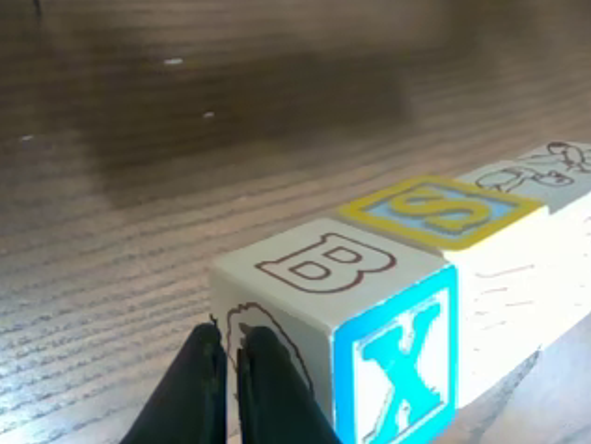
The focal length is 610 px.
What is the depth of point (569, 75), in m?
0.28
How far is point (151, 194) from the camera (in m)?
0.16
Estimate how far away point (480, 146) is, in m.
0.24
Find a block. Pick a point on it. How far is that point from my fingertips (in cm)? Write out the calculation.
Where the fingertips would meet: at (229, 357), depth: about 9.5 cm
Block: at (353, 293), depth: about 8.9 cm
Forward = object depth - fingertip depth = 8.9 - 9.5 = -0.6 cm
Right of the fingertips: about 1.8 cm
Down from the fingertips: about -1.1 cm
Straight-line distance = sqrt(forward^2 + right^2 + down^2) = sqrt((-0.6)^2 + 1.8^2 + (-1.1)^2) = 2.2 cm
